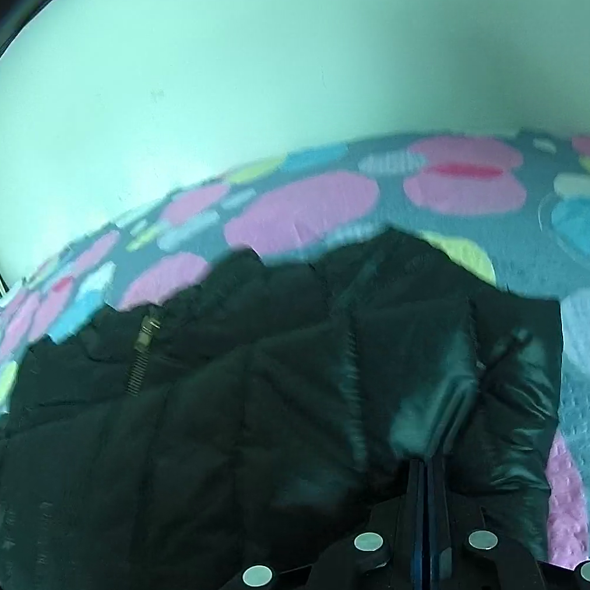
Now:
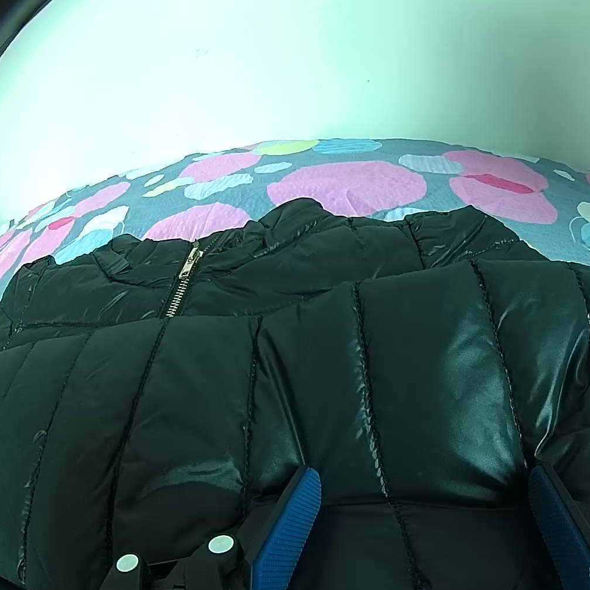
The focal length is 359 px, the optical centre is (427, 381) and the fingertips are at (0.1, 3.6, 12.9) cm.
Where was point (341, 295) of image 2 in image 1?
[223, 365]
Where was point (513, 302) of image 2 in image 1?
[381, 360]
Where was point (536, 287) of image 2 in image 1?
[408, 341]
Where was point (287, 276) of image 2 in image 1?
[208, 341]
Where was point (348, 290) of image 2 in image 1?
[237, 357]
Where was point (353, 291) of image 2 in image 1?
[242, 357]
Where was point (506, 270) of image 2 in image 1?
[379, 323]
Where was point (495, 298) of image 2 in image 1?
[363, 356]
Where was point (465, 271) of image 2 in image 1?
[339, 329]
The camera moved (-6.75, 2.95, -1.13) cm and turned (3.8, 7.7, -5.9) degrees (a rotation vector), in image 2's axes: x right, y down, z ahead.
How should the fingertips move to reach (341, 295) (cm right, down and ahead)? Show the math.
In image 1: (223, 365)
Lens distortion: too large to triangulate
Depth ~ 13.7 cm
Right of the camera ~ -3.4 cm
Down from the camera ~ -3.4 cm
Offset = (right, down, depth) - fingertips = (-3.4, -3.4, 13.7) - (0.1, 3.6, 12.9) = (-3.5, -7.0, 0.8) cm
If I closed now, would that point be between the fingertips? no
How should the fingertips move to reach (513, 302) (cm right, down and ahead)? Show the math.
In image 1: (381, 360)
Lens distortion: small
With the camera's turn undone = (381, 360) rotated by (-3.8, -7.7, 5.9) degrees = (332, 376)
Parallax in x = 332 - 513 = -181 px
Pixels from centre = 332 - 427 = -95 px
Depth = (focal length * move right - pixels from centre * move ahead) / parallax = (359 * (-6.75) - (-95) * (-1.13)) / (-181) = (-2423.25 - 107.35) / (-181) = -2530.6 / (-181) = 14.0 cm
Right of the camera ~ 3.5 cm
Down from the camera ~ -3.2 cm
Offset = (right, down, depth) - fingertips = (3.5, -3.2, 14.0) - (0.1, 3.6, 12.9) = (3.4, -6.8, 1.1) cm
If I closed now, would that point be between the fingertips? no
